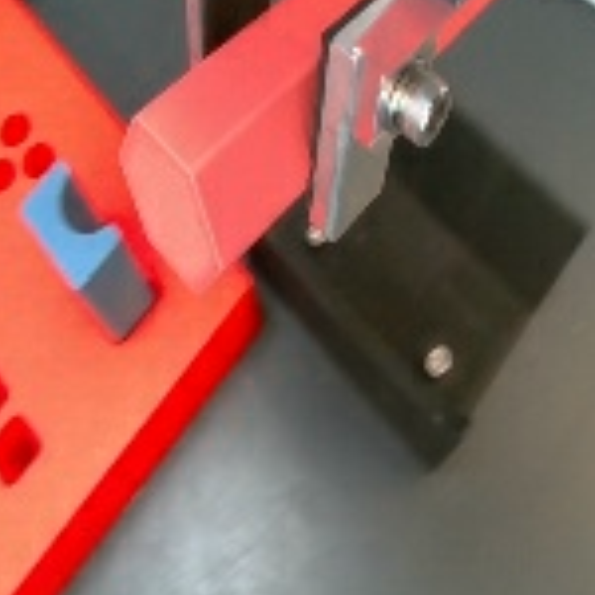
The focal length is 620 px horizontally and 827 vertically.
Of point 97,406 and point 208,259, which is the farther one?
point 97,406

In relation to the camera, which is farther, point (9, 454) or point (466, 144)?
point (466, 144)

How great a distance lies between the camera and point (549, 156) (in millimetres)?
339

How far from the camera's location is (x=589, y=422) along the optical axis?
0.304m

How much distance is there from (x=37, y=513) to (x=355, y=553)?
141 millimetres

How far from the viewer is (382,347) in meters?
0.256

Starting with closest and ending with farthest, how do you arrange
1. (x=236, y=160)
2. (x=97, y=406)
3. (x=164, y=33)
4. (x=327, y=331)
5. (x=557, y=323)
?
(x=236, y=160), (x=97, y=406), (x=327, y=331), (x=557, y=323), (x=164, y=33)

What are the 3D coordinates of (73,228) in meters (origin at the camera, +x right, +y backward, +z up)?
(-0.087, -0.235, 0.020)

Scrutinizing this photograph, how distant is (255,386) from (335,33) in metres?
0.209

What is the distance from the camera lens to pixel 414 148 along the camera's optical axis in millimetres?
321

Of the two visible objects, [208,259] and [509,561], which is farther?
[509,561]

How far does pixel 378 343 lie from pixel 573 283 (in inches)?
4.89

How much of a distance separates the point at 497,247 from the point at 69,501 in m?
0.216

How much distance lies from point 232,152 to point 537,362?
0.763 ft

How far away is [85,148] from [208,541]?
15.4 centimetres

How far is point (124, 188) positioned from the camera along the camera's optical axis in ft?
0.943

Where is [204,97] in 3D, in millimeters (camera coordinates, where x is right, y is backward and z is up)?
(-19, -126, 31)

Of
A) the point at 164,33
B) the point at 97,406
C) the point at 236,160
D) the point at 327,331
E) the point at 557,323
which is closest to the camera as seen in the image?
the point at 236,160

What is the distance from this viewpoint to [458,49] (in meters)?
0.358

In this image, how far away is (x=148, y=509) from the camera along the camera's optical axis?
29.9 cm

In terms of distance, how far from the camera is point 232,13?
0.144 m

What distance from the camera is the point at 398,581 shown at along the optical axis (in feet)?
0.947

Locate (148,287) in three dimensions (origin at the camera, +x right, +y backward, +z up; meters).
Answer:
(-0.067, -0.273, 0.003)
